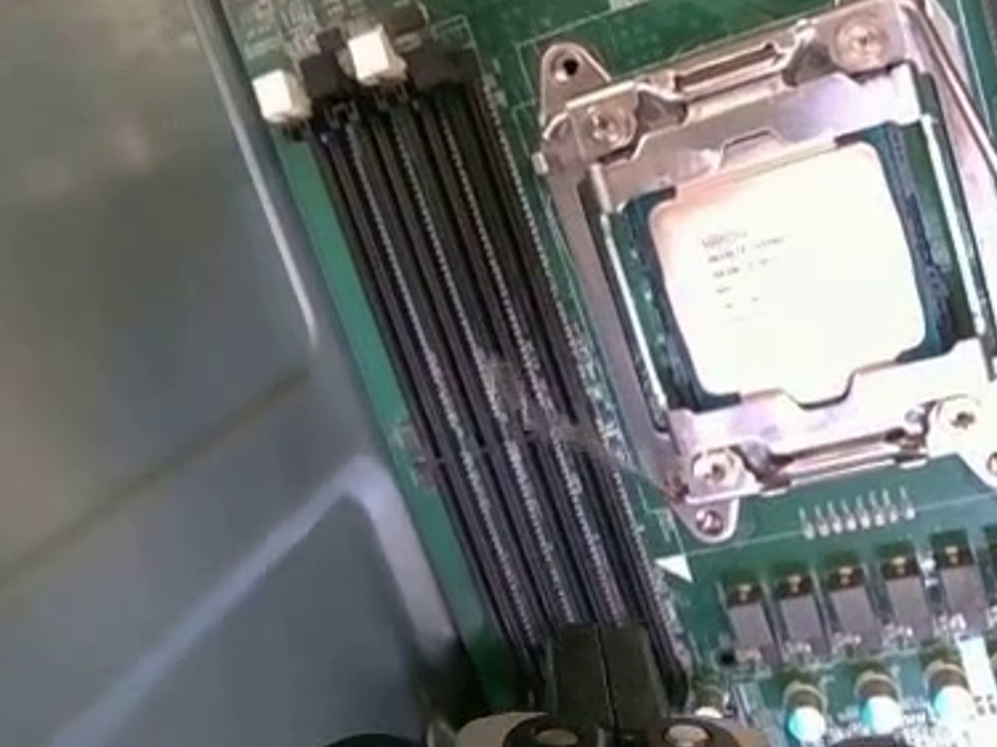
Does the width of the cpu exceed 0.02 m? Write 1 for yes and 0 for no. 1
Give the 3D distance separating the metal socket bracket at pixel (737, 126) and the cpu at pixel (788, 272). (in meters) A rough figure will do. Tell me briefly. I get 0.03 m.
